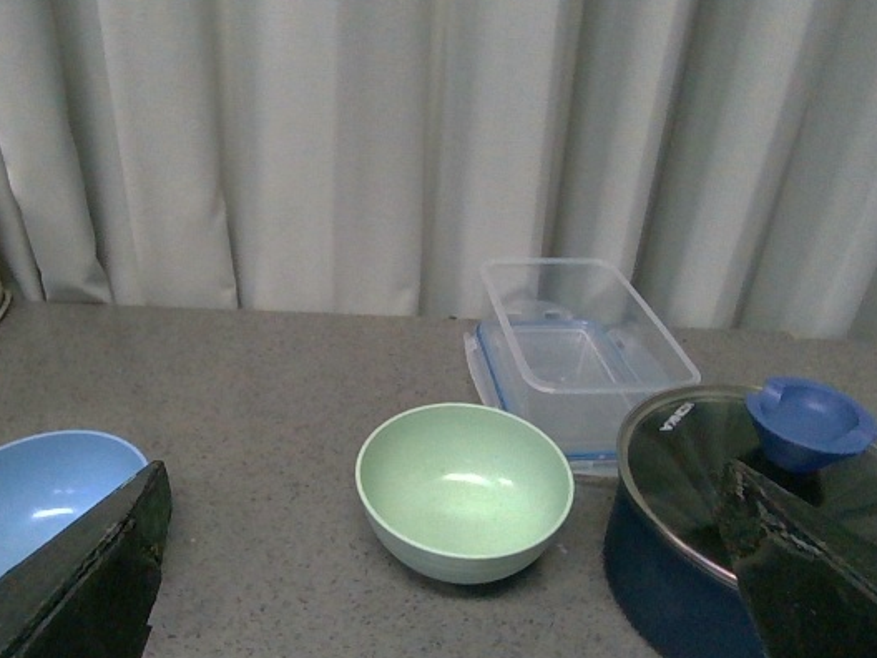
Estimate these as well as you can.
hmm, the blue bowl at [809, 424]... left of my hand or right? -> right
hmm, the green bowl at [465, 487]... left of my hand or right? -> right
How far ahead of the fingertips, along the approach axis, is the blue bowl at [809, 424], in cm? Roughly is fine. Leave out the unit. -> 20
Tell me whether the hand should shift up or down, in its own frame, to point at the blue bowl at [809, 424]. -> down
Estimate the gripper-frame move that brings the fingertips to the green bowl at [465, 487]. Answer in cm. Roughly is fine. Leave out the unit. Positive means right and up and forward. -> (6, -27, 28)
